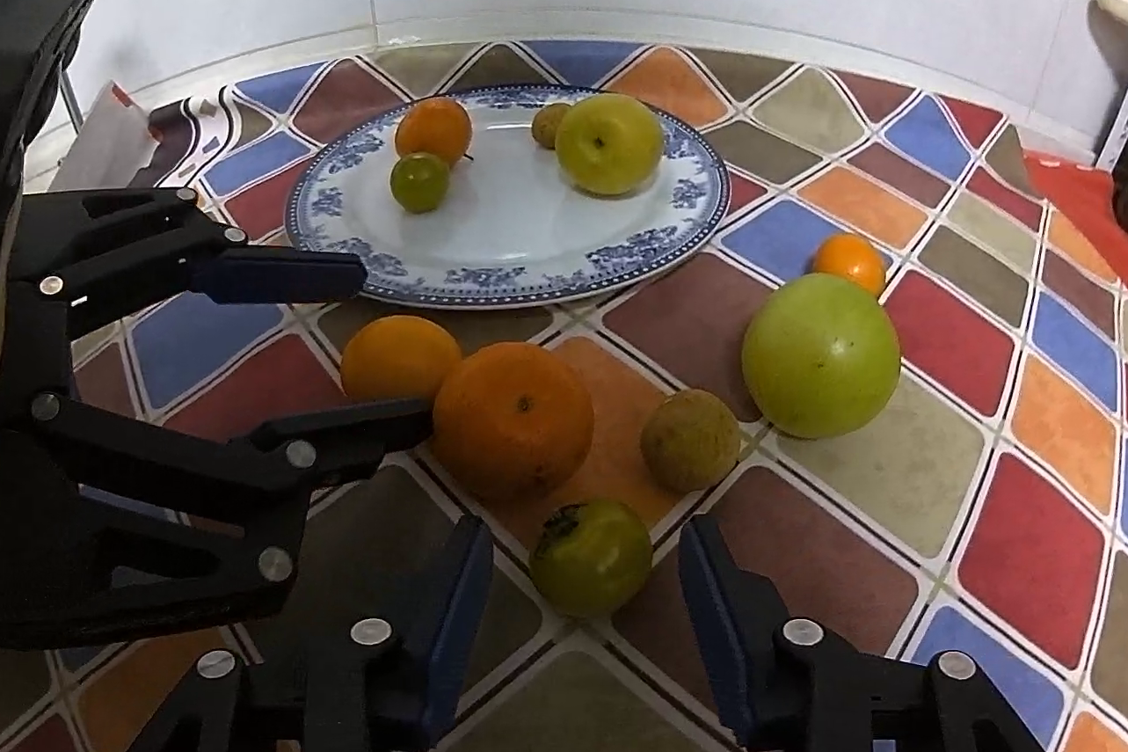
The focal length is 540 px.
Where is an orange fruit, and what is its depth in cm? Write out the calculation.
Position in the image: (512, 414)
Opposite edges: (457, 478), (569, 366)
Size in pixels = sqrt((569 - 457)**2 + (478 - 366)**2) = 158 px
Real size ~ 4.1 cm
Distance = focal length * real size / size in pixels = 540 * 4.1 / 158 = 14.0 cm
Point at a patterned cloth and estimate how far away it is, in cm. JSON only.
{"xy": [1044, 509], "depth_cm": 14.6}
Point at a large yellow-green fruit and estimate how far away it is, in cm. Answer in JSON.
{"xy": [819, 346], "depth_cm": 13.8}
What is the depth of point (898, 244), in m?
0.245
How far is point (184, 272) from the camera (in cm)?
11.9
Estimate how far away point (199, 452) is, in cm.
8.9
